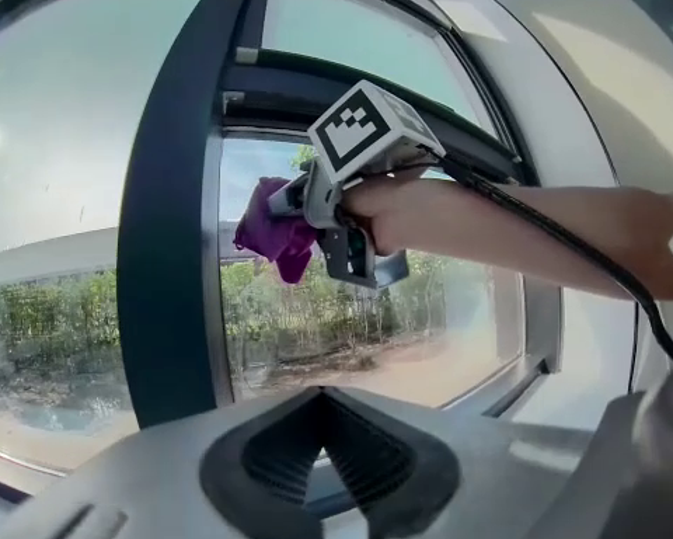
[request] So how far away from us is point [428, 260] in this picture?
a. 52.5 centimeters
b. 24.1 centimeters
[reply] a.
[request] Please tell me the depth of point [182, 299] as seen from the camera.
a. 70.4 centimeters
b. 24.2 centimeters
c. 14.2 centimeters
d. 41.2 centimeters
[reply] c.
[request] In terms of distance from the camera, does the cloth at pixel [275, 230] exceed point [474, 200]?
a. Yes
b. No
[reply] a.
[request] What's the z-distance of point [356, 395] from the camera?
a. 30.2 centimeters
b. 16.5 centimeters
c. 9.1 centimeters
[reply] c.
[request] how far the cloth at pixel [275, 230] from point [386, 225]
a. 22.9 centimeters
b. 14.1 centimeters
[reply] b.
